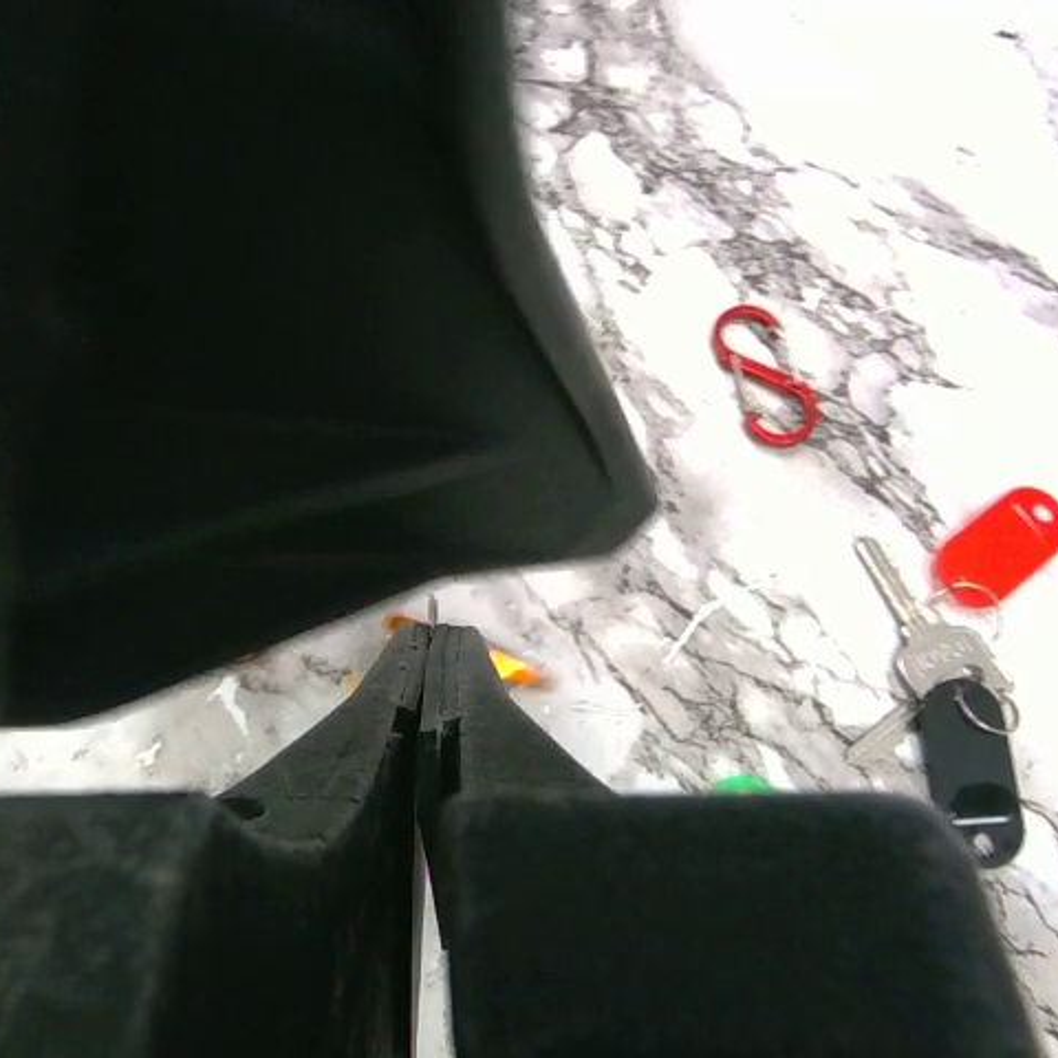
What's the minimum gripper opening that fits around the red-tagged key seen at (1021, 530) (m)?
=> 0.022m
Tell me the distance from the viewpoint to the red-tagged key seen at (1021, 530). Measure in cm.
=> 25.3cm
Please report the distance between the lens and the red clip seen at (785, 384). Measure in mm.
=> 268mm
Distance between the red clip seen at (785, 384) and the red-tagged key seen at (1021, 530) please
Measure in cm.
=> 8.0cm
